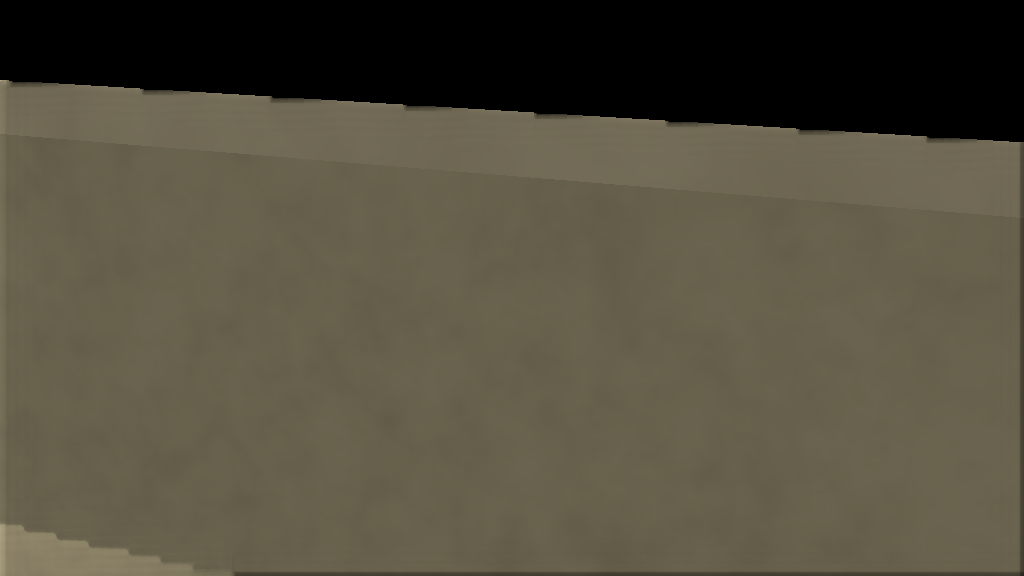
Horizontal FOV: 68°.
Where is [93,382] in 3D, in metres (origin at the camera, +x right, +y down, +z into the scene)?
(-0.833, 0.188, 1.519)

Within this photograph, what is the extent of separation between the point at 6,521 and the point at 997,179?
1981 millimetres

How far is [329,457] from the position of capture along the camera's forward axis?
141.0 cm

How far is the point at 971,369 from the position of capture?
109.3 centimetres

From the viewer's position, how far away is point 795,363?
3.791 feet

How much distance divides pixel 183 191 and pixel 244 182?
128 millimetres

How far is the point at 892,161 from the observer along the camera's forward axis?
1064 mm

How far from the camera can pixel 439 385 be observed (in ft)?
4.330

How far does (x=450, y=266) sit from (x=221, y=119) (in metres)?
0.480

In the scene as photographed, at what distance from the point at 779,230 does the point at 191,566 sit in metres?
1.305

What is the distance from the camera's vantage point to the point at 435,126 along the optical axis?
1.225 meters

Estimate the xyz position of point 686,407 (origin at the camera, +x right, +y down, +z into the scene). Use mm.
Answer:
(278, 190, 1214)

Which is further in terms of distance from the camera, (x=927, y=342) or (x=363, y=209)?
(x=363, y=209)

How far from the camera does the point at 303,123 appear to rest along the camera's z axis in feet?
4.213

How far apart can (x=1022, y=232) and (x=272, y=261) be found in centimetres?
116.6

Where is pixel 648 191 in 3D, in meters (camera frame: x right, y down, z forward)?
(0.207, -0.147, 1.159)

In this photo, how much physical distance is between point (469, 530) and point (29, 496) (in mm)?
991

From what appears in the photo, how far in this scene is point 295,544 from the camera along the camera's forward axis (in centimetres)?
147.2

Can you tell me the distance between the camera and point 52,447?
1.583 m

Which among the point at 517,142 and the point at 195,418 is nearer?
the point at 517,142

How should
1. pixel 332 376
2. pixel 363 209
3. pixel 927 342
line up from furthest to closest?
pixel 332 376 > pixel 363 209 > pixel 927 342

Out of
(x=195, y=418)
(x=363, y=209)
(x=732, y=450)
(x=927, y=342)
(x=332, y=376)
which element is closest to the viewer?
(x=927, y=342)

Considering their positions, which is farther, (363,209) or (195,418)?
(195,418)
